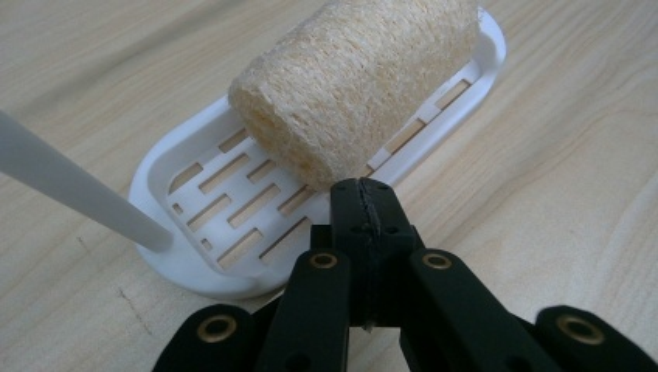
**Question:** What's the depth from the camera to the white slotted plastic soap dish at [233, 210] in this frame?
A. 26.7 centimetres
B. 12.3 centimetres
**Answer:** B. 12.3 centimetres

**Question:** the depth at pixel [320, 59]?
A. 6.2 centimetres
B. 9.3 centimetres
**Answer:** B. 9.3 centimetres

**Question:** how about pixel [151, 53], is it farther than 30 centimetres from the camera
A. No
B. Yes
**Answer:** A. No

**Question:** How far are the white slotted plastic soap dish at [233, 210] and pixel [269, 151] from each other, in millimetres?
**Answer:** 26 millimetres

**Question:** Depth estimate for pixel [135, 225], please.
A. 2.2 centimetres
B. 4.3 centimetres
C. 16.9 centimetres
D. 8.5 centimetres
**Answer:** D. 8.5 centimetres

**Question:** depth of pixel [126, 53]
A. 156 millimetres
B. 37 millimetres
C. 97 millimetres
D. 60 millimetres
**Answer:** A. 156 millimetres

